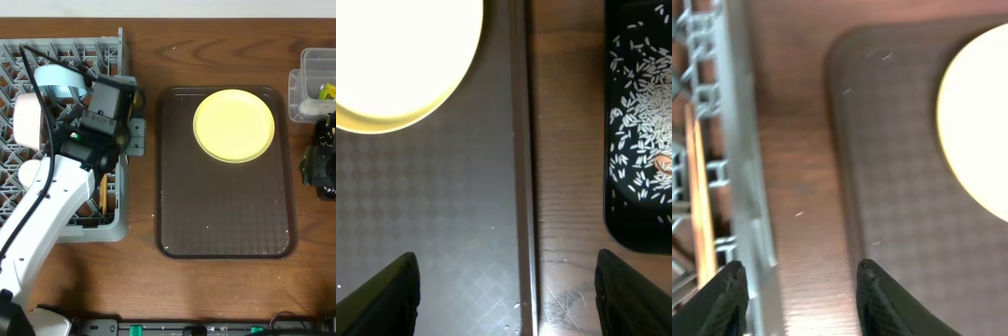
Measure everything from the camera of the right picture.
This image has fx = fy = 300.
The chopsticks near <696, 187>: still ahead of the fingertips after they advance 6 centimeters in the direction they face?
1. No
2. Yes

2

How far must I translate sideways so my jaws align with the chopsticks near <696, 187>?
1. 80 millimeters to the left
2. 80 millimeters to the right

1

